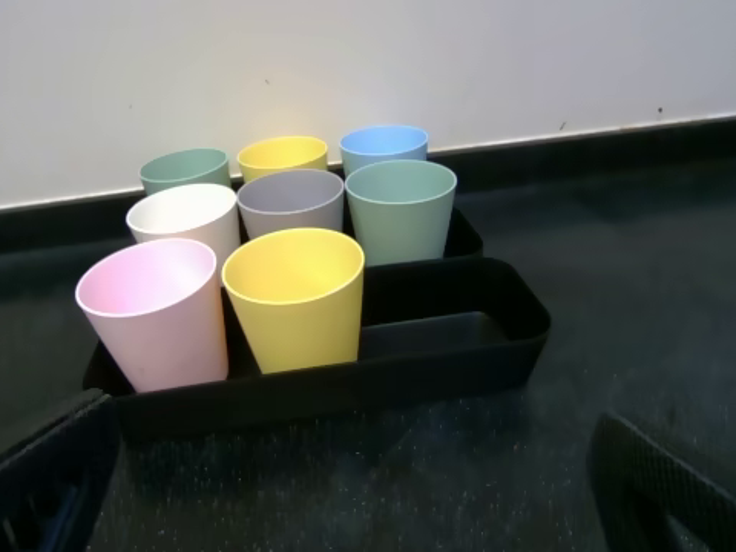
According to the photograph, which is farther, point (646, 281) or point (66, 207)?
point (66, 207)

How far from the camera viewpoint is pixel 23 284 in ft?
1.371

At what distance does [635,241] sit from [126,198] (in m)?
0.450

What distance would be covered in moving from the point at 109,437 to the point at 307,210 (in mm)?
242

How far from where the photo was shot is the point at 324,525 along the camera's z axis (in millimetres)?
230

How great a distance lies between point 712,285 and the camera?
1.232 ft

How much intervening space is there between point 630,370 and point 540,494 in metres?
0.111

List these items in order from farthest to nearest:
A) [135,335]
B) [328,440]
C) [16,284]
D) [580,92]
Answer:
[580,92], [16,284], [328,440], [135,335]

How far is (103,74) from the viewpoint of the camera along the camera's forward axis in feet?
1.343

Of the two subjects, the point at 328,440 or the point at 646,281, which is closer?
the point at 328,440

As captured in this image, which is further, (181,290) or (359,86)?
(359,86)

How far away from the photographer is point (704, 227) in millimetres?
446

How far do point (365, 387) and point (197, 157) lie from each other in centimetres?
27.8

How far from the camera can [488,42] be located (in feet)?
1.516

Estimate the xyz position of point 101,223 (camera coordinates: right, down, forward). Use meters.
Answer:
(-0.252, -0.050, 0.450)

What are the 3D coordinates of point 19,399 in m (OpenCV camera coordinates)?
(-0.226, 0.080, 0.302)

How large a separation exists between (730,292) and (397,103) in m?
0.304

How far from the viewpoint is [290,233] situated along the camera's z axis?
0.291m

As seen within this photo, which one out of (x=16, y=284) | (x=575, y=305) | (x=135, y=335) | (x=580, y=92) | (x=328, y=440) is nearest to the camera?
(x=135, y=335)

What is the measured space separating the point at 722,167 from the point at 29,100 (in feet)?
2.225

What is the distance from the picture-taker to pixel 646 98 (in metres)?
0.515

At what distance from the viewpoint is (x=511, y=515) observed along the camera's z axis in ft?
0.759

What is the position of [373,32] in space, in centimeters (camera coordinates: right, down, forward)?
(0.4, -21.5, 44.0)
